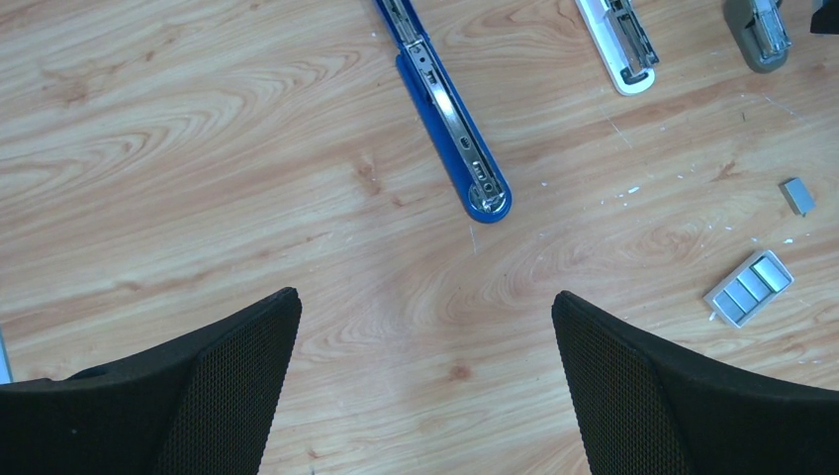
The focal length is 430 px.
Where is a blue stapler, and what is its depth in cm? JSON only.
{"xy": [479, 182], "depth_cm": 31.2}
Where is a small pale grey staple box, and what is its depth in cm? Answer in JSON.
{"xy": [759, 279], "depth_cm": 32.0}
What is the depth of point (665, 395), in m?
0.078
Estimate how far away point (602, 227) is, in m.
0.335
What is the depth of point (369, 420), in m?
0.334
